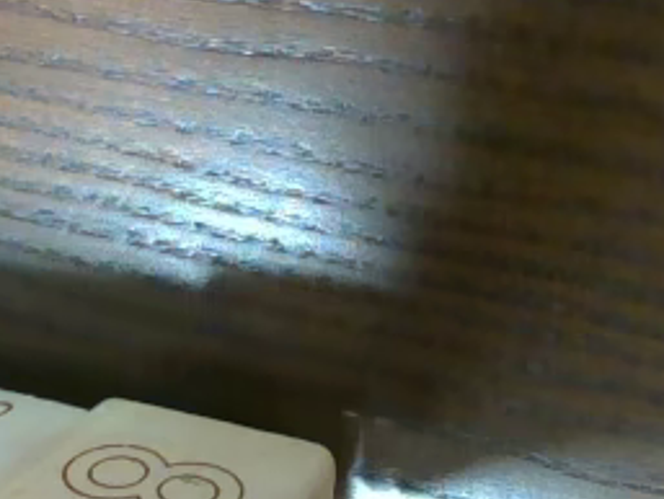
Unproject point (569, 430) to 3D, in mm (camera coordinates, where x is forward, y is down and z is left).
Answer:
(98, 21, -28)

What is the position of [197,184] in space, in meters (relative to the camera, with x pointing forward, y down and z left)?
(0.099, -0.007, 0.016)

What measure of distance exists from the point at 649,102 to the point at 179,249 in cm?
5.5

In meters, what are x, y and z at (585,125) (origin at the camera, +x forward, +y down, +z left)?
(0.089, -0.013, -0.027)

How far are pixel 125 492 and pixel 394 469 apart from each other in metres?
0.034

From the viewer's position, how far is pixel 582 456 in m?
0.098

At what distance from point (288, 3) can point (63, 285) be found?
0.045 m

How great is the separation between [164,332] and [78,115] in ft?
0.093

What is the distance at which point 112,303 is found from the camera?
0.347 ft

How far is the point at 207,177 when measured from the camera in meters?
0.099

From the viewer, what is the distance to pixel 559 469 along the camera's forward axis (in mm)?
99

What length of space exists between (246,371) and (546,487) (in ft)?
0.129

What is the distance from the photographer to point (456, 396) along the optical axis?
10.0cm

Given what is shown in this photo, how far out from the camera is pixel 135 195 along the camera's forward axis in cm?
10.1

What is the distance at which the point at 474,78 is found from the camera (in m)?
0.090

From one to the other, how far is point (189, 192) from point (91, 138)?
0.013 meters

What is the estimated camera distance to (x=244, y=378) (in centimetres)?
10.5

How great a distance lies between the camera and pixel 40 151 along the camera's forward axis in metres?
0.102
